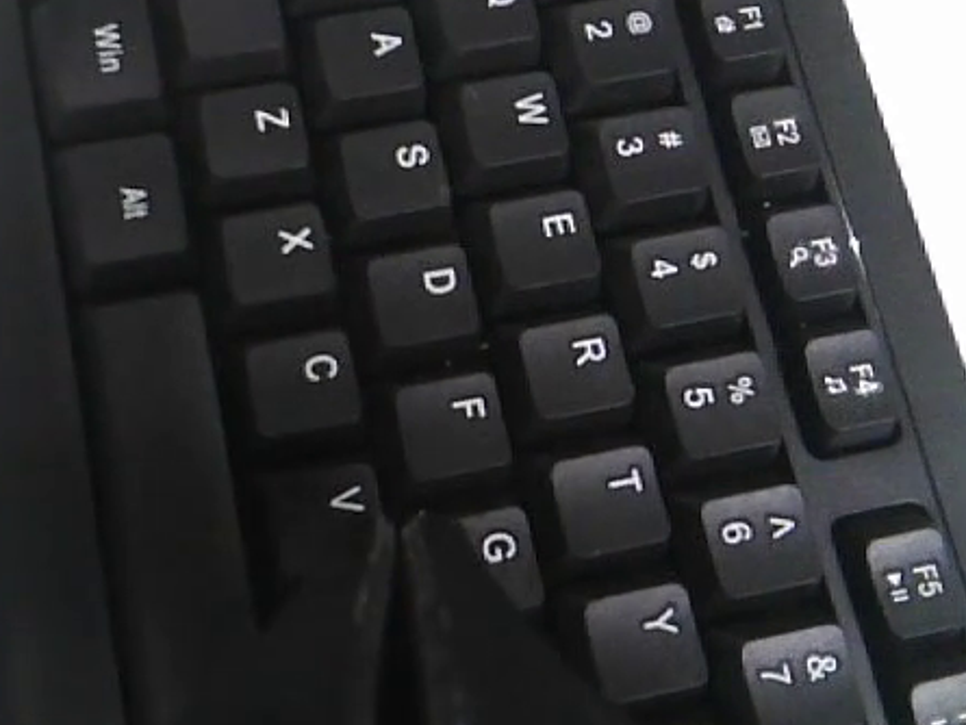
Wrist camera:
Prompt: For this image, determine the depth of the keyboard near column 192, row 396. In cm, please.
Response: roughly 14.6 cm

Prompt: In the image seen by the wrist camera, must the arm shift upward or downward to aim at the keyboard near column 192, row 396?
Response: up

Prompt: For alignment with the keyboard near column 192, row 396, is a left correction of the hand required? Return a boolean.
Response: true

